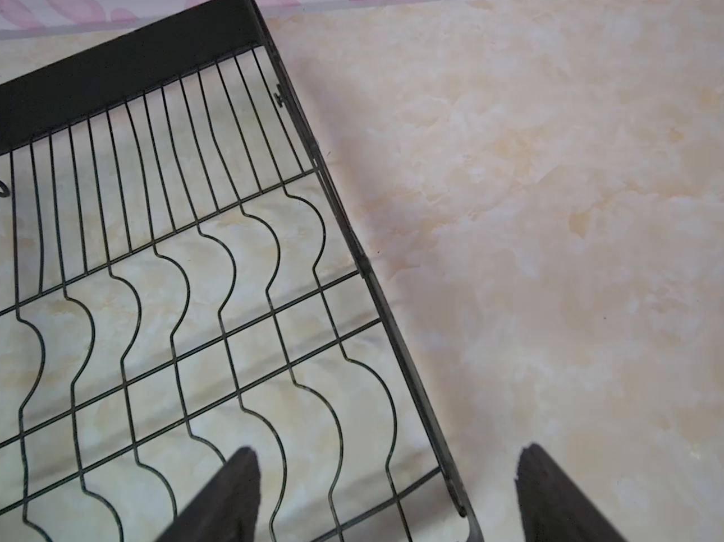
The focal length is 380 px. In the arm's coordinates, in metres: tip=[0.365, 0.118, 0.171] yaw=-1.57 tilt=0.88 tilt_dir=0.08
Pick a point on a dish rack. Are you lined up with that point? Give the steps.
Dish rack: pixel (134, 304)
Going straight down, the gripper lands at: (410, 447)
Gap right in the image ≈ -0.199 m
Gap up in the image ≈ 0.087 m
Image right, in the arm's axes = (cos(yaw), sin(yaw)) = (cos(-1.57), sin(-1.57)) = (0.001, -1.000)
Image up, in the arm's axes = (-sin(yaw), cos(yaw)) = (1.000, 0.001)
Move = gap right · image right + gap up · image up = -0.199 · (0.001, -1.000) + 0.087 · (1.000, 0.001) = (0.087, 0.199) m
Target = tip + move = (0.365, 0.118) + (0.087, 0.199) = (0.452, 0.317) m
Length of the move = √(0.087² + 0.199²) = 0.217 m
Lined up (within 0.02 m)? 0.217 ≥ 0.02, so no
